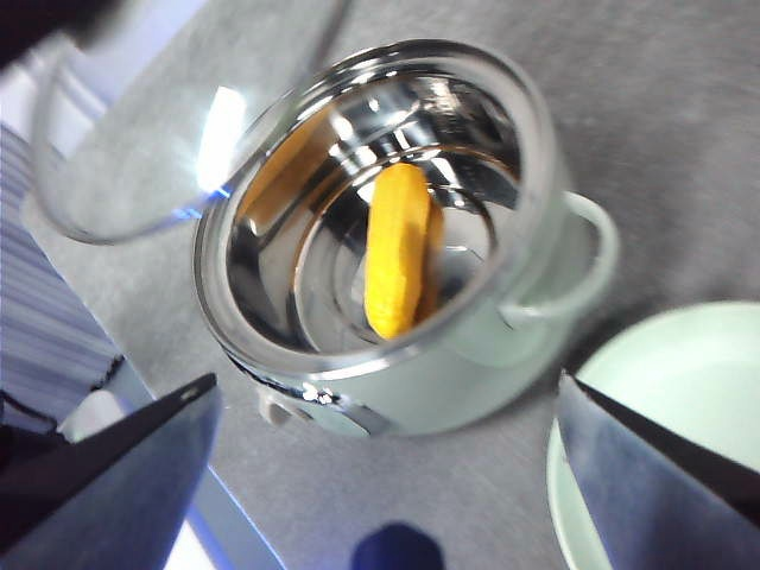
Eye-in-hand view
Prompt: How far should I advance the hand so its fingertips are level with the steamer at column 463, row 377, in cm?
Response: 14.0cm

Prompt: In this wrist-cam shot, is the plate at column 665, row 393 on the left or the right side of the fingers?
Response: right

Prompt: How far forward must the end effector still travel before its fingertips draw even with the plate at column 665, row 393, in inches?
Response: 6.4in

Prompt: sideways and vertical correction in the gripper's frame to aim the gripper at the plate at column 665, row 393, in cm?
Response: right: 16.7cm, then down: 10.7cm

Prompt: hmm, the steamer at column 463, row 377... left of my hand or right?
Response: right

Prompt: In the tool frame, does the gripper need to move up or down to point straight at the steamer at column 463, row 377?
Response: down

